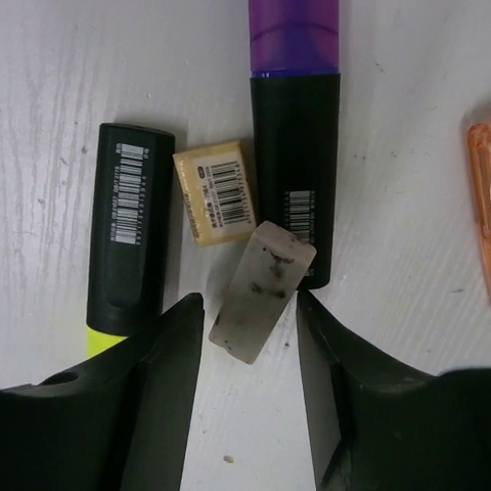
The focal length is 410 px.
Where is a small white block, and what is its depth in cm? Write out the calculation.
Pixel: (276, 260)
Opposite edges: (234, 278), (284, 307)
Size in the image = √((284 - 234)² + (307 - 278)²) = 58 px
Physical size ≈ 2.0 cm
Depth = focal length · physical size / size in the image = 410 · 2.0 / 58 = 14.1 cm
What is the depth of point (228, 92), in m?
0.131
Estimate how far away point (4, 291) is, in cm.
15.5
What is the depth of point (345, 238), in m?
0.153
